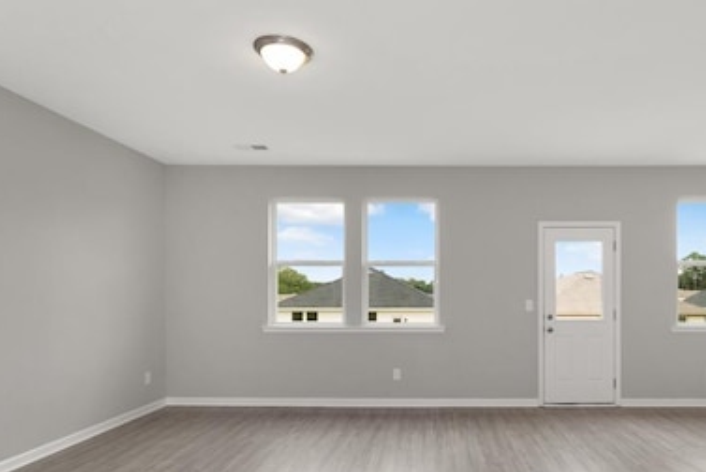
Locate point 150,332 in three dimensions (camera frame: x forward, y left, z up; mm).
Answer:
(5574, 2200, -1119)

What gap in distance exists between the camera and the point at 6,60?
359 centimetres

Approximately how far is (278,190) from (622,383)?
15.2ft

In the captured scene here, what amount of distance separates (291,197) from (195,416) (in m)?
2.66

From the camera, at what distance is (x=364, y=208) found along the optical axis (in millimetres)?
5711

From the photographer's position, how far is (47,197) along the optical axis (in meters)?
4.38

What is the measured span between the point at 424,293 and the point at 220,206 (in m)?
2.61

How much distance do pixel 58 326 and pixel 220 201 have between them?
2179mm

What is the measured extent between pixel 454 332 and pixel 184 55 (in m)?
3.73

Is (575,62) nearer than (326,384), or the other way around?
(575,62)

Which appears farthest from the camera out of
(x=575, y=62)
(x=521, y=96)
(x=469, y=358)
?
(x=469, y=358)

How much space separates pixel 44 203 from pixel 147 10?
2.27 m

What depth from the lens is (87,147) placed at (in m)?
4.88

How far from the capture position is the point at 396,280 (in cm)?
561

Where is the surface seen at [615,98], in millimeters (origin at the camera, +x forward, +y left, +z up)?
(3478, -2009, 1039)

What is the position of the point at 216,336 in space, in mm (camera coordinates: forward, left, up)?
(5731, 1552, -1211)

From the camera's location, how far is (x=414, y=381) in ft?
17.4

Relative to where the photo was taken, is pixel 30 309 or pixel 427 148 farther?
pixel 427 148

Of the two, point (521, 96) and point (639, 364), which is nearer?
point (521, 96)

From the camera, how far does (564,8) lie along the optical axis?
8.12 feet

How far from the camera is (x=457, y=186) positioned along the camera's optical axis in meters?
5.53

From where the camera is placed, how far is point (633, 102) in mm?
3524

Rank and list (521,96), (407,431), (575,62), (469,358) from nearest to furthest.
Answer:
(575,62) → (521,96) → (407,431) → (469,358)
